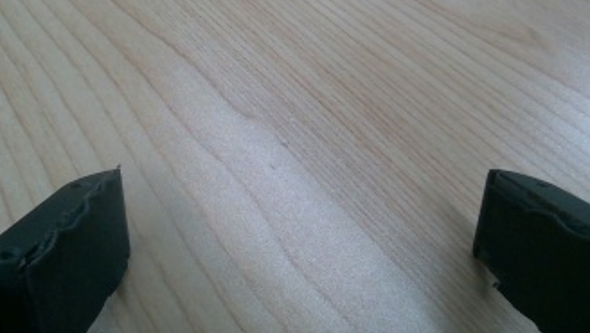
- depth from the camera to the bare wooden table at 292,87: 12.2 cm
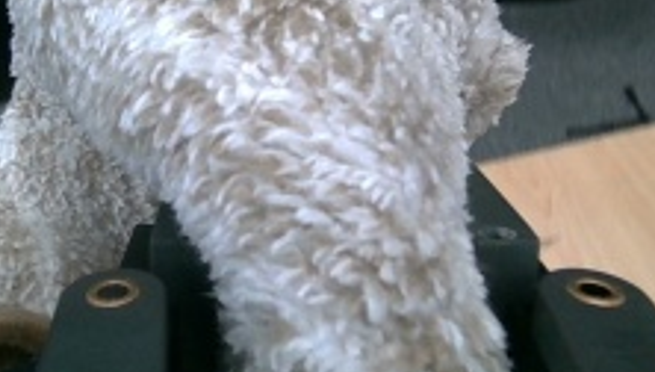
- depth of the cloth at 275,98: 7.6 cm
